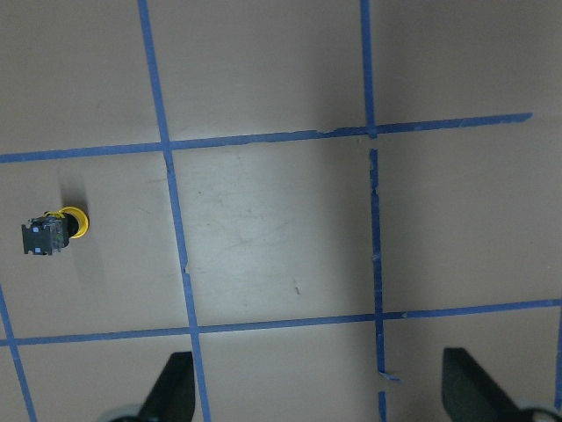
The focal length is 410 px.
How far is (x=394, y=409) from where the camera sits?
0.561 meters

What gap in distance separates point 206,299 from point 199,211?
0.116 metres

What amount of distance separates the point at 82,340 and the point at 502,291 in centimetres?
54.9

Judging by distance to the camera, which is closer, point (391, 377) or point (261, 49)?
point (261, 49)

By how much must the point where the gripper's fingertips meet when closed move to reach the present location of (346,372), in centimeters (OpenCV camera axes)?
(7.2, 15.7, 38.7)

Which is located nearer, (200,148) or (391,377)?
(200,148)

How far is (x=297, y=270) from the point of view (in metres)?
0.512

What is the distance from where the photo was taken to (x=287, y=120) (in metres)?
0.468

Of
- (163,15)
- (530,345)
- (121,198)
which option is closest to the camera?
(163,15)

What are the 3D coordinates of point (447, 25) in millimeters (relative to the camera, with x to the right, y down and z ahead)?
(179, -205, 445)

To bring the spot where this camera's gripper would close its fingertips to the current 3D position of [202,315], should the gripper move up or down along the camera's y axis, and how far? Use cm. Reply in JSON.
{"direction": "down", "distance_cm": 7.5}

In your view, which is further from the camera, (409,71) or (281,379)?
(281,379)

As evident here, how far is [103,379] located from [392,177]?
46.2 centimetres

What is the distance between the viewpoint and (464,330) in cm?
53.3

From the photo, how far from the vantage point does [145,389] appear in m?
0.551

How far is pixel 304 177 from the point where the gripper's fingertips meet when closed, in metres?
0.339

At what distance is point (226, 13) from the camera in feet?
1.446

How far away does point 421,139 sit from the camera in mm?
474

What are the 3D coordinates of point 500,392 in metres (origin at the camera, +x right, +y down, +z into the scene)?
(0.062, 0.051, 0.115)

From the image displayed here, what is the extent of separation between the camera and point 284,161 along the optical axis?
47.9 cm

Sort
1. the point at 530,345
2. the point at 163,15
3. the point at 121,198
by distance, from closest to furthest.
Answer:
the point at 163,15
the point at 121,198
the point at 530,345

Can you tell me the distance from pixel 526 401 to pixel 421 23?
51.6 cm

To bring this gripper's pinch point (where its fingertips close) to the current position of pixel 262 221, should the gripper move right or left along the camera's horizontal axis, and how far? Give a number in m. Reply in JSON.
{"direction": "left", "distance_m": 0.037}

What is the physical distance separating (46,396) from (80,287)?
0.569 feet

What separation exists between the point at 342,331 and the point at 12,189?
17.41 inches

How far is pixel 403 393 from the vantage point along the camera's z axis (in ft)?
1.822

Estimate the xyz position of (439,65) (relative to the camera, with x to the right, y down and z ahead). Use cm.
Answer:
(17.4, -16.4, 45.5)
